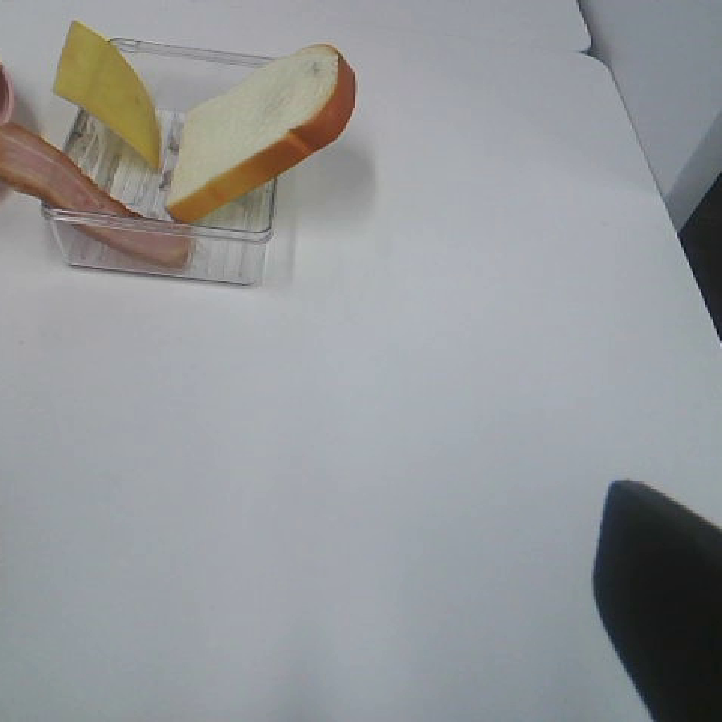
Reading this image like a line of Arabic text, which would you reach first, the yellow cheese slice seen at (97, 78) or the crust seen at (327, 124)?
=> The crust.
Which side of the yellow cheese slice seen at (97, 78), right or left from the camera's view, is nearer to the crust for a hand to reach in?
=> Right.
